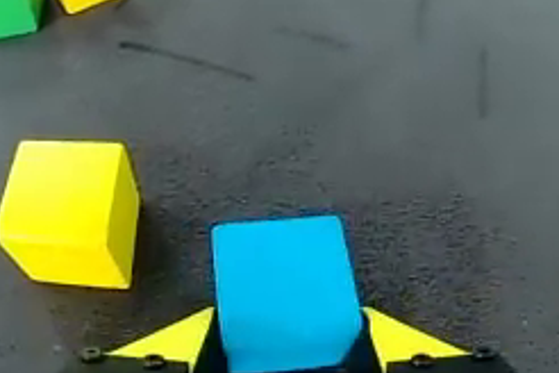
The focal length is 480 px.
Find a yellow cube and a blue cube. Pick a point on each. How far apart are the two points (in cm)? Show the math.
Yellow cube: pixel (67, 224), depth ≈ 10.3 cm
Blue cube: pixel (287, 305), depth ≈ 9.1 cm
Gap across the image ≈ 5.4 cm
Depth gap = 10.3 - 9.1 = 1.2 cm
Straight-line distance = √(gap across the image² + depth gap²) = √(5.4² + 1.2²) = 5.5 cm
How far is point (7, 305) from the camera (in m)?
0.112
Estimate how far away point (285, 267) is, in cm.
9.8
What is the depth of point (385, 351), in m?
0.083
